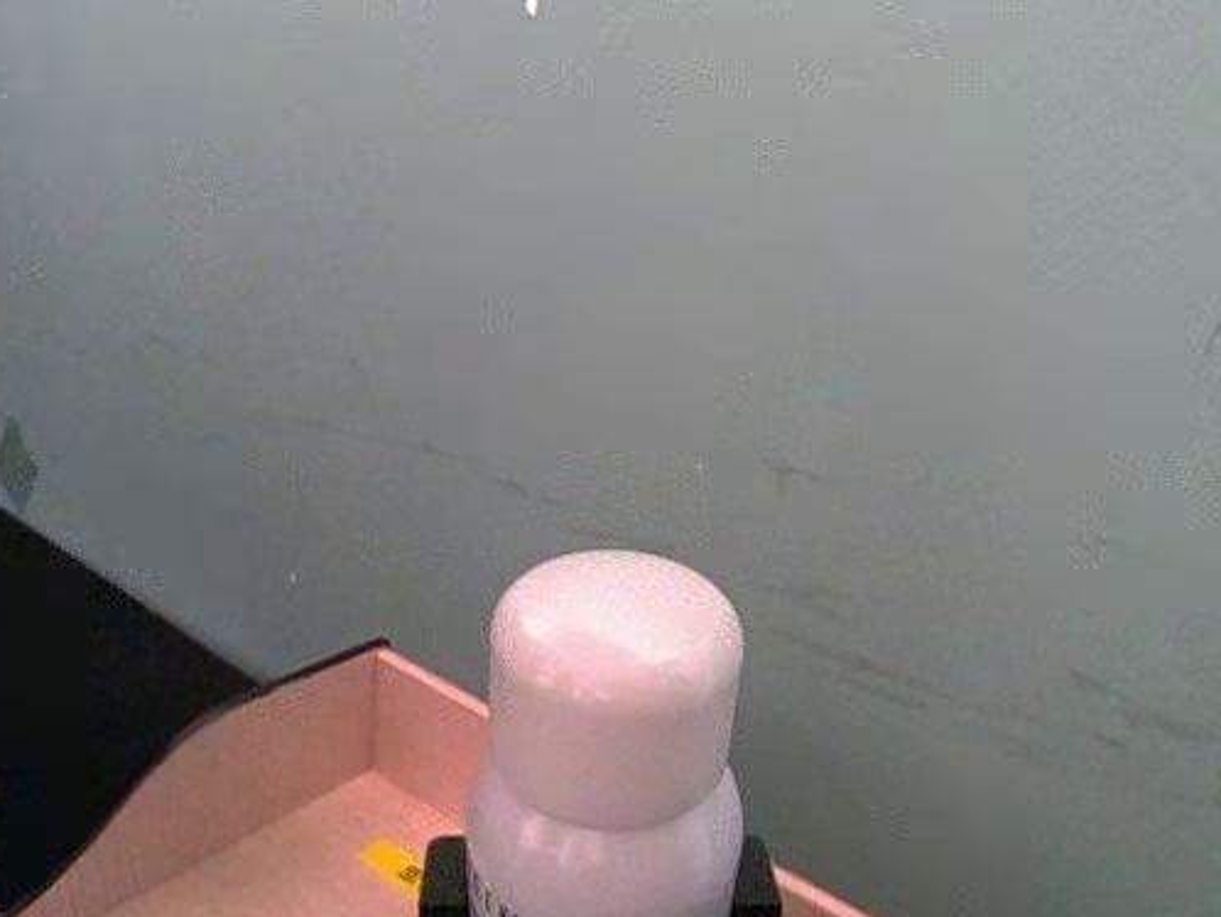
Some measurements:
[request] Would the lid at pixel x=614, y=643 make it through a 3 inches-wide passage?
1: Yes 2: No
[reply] 1
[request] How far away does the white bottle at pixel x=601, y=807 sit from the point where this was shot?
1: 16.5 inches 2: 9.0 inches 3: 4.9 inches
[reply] 3
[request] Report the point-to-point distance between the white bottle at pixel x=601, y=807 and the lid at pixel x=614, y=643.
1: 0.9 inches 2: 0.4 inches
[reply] 1
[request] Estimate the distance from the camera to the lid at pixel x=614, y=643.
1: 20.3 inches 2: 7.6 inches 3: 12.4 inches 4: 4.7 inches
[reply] 4
